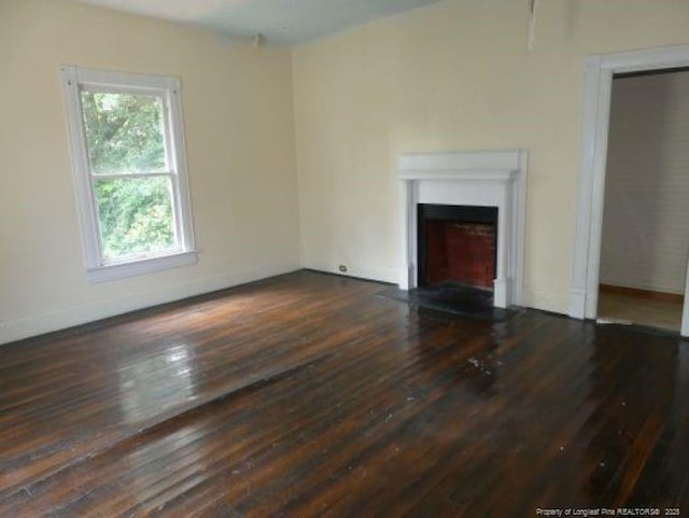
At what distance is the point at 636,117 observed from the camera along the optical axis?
180 inches

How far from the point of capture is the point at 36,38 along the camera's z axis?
3908 mm

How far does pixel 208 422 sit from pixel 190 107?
11.2 feet

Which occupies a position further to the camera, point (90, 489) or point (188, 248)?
point (188, 248)

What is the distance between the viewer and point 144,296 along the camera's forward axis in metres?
4.81

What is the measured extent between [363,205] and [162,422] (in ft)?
11.2

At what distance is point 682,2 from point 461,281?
2.82 m

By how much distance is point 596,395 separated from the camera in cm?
279

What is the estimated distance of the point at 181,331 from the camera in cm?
415

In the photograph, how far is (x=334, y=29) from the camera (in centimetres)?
514

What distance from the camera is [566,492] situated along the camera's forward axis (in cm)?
201

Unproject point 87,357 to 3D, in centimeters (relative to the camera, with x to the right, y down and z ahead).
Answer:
(-188, 72, 365)

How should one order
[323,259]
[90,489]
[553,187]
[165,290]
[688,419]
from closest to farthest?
[90,489], [688,419], [553,187], [165,290], [323,259]

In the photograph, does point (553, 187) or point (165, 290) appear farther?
point (165, 290)

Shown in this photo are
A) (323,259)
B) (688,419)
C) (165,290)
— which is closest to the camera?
(688,419)

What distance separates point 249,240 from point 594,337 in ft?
12.0

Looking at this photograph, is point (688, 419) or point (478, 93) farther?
point (478, 93)

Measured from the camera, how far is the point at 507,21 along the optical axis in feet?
13.6

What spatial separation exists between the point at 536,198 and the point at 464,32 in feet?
5.26

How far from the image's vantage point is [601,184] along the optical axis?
3.83 metres

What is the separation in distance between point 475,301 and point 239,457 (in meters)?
2.85

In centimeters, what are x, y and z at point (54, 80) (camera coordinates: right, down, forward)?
(-235, -145, 403)

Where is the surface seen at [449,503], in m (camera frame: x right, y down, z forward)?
(0.41, 0.97, 1.97)
